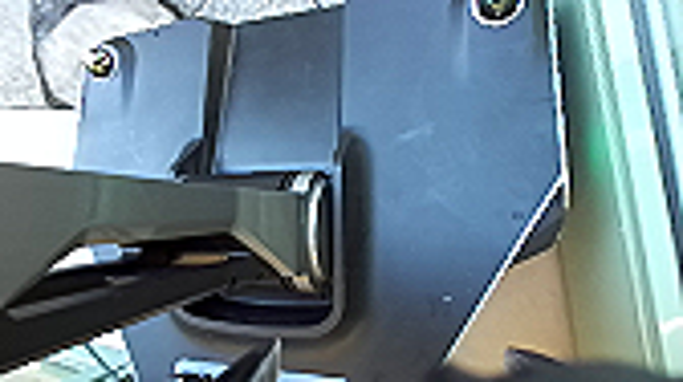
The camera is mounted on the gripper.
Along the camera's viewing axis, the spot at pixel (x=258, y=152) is 50 centimeters out.
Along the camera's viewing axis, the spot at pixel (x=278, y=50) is 54 centimeters out.
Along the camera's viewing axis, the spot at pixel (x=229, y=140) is 52 centimeters out.
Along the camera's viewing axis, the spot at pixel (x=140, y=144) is 53 centimeters out.
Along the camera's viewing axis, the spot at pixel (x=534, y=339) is 63 centimeters out.
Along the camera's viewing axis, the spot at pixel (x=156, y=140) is 53 centimeters out.
